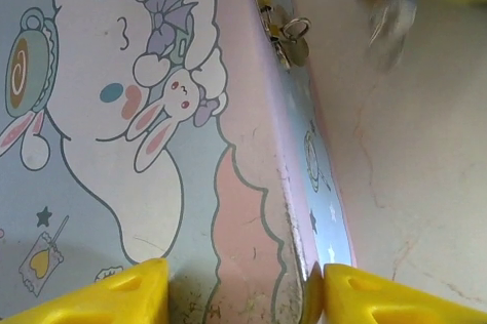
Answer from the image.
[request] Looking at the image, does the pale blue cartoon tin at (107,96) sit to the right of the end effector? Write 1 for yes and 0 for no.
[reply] 0
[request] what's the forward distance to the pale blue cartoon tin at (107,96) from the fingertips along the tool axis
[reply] 3.4 cm from the fingertips.
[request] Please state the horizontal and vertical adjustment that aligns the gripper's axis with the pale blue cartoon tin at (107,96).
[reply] Move the gripper 3.8 cm left and 3.4 cm up.
